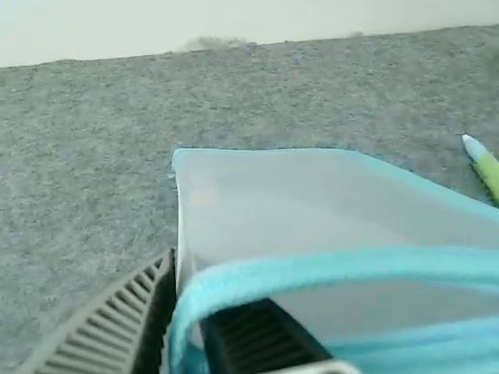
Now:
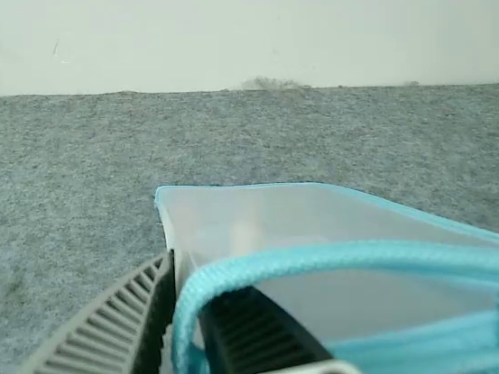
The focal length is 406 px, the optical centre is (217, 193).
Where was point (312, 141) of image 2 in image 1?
[259, 99]
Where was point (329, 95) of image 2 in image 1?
[275, 51]
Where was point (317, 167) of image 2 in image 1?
[264, 125]
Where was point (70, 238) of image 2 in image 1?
[12, 219]
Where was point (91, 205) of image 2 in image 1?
[33, 183]
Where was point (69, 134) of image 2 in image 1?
[5, 110]
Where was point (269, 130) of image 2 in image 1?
[215, 91]
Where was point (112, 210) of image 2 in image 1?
[56, 186]
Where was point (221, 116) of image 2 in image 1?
[166, 80]
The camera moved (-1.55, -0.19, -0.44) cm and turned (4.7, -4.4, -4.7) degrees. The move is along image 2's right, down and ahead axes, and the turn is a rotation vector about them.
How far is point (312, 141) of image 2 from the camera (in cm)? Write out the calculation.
Match in image 1: (259, 99)
Lens distortion: small
Without the rotation = (259, 99) rotated by (-4.7, 4.4, 4.7) degrees = (296, 138)
Parallax in x = 296 − 312 = -16 px
Pixels from centre = 296 − 217 = 79 px
Depth = (focal length × move right − pixels from centre × move ahead) / parallax = (406 × (-1.55) − 79 × (-0.44)) / (-16) = (-629.3 − (-34.76)) / (-16) = -594.54 / (-16) = 37.2 cm
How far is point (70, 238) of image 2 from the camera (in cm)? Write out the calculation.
Match in image 1: (12, 219)
Lens distortion: small
Without the rotation = (12, 219) rotated by (-4.7, 4.4, 4.7) degrees = (46, 236)
Parallax in x = 46 − 70 = -24 px
Pixels from centre = 46 − 217 = -171 px
Depth = (focal length × move right − pixels from centre × move ahead) / parallax = (406 × (-1.55) − (-171) × (-0.44)) / (-24) = (-629.3 − 75.24) / (-24) = -704.54 / (-24) = 29.4 cm
